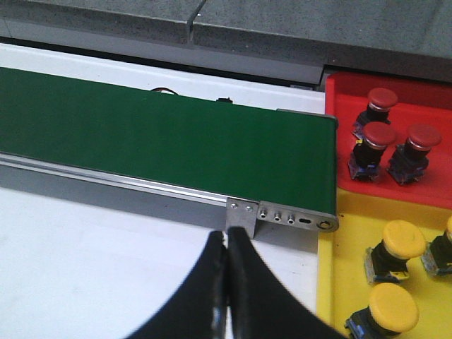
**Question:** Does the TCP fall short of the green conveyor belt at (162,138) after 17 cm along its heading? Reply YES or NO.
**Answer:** YES.

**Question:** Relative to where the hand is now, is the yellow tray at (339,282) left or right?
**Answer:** right

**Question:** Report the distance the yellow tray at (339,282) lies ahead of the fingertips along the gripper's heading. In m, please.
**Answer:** 0.203

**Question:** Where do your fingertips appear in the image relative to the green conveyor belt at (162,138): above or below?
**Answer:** Below.

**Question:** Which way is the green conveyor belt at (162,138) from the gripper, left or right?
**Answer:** left

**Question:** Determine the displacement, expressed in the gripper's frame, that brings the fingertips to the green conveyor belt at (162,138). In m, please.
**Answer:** left by 0.077 / down by 0.048 / forward by 0.296

